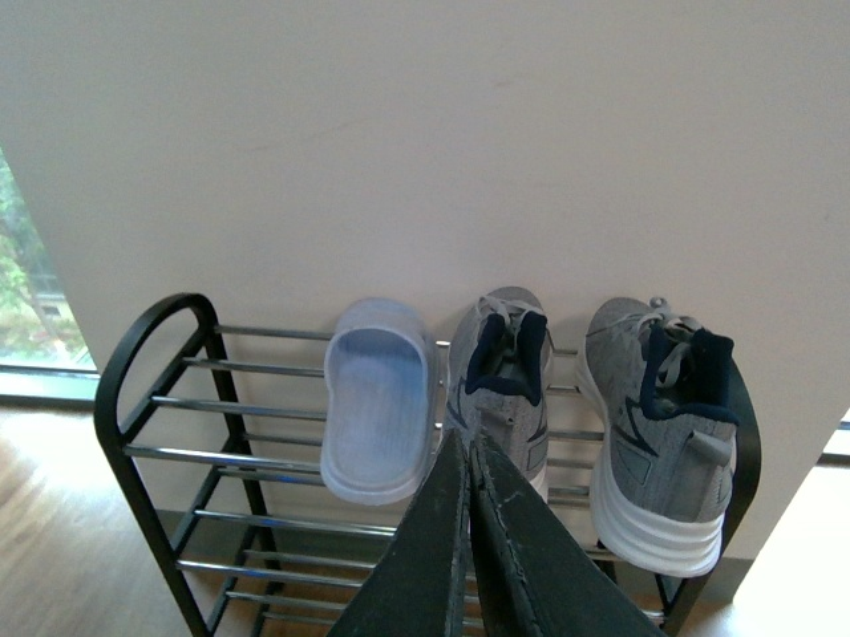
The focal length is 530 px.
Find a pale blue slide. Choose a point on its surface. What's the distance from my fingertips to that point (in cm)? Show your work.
Where the fingertips would meet: pixel (467, 443), depth ≈ 10.0 cm
Pale blue slide: pixel (379, 400), depth ≈ 46.9 cm
Ahead = object depth - fingertip depth = 46.9 - 10.0 = 36.9 cm
Right of the fingertips ≈ -4.9 cm
Down from the fingertips ≈ 4.4 cm
Total distance = √(ahead² + right² + down²) = √(36.9² + (-4.9)² + 4.4²) = 37.5 cm
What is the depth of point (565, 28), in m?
0.431
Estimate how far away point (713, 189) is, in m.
0.492
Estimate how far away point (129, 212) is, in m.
0.551
